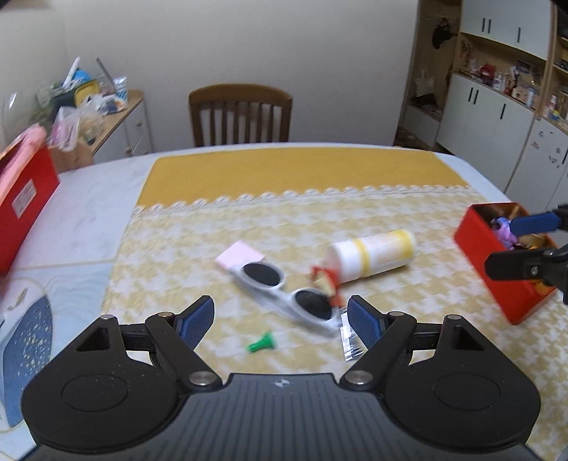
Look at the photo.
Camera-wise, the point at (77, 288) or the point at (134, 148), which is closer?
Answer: point at (77, 288)
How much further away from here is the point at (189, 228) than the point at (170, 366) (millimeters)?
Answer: 286
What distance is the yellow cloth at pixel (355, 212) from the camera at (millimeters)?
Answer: 390
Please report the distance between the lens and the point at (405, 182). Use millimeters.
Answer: 470
